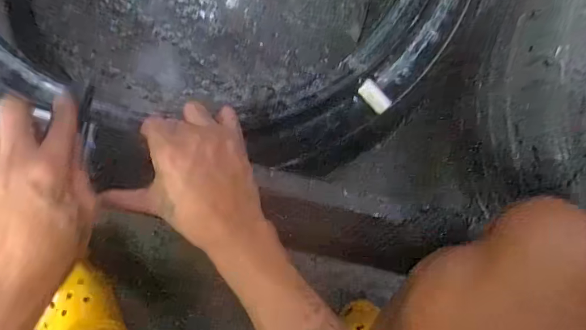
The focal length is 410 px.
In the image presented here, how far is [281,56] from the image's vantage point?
2.158ft

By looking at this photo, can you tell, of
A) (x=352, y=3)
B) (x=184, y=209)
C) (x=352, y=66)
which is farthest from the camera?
(x=352, y=3)

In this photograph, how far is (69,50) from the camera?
0.616 meters

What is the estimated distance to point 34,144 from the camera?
11.87 inches

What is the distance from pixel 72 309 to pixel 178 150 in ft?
1.220

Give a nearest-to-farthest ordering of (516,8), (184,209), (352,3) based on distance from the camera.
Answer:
(184,209) < (516,8) < (352,3)

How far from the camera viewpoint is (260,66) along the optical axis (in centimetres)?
65.4

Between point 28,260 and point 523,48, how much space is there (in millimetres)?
547

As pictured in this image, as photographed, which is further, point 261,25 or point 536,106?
point 261,25

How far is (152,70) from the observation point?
25.10 inches

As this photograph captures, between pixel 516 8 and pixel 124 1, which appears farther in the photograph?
pixel 124 1

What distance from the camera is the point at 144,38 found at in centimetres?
64.1

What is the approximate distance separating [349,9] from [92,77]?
414mm

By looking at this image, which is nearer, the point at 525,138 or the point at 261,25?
the point at 525,138

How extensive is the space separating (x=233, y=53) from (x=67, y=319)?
446 millimetres

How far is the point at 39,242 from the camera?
0.281 metres

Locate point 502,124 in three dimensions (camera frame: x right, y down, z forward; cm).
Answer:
(26.6, -5.2, 52.7)

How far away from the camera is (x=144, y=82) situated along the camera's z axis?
2.077 ft

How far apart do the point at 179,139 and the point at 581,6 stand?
47.1cm

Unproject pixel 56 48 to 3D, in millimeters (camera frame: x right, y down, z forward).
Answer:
(-348, -171, 609)

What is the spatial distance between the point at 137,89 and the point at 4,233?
389 mm

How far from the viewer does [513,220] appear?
1.107ft

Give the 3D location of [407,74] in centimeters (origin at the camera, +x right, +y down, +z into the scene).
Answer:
(11.5, -9.1, 41.7)
